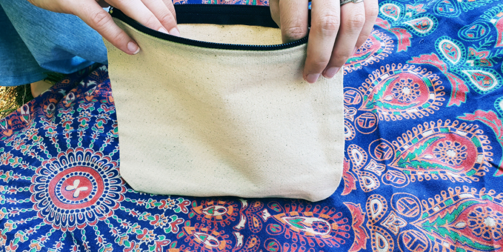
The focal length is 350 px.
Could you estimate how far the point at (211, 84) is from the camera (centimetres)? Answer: 28.5 cm.
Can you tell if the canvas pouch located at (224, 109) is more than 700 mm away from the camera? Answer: No.
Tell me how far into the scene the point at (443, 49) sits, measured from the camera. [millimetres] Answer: 422 mm.
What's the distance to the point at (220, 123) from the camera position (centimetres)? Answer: 30.2 cm.
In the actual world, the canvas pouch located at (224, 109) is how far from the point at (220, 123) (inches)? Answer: 0.6 in.
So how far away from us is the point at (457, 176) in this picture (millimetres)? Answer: 340 mm.
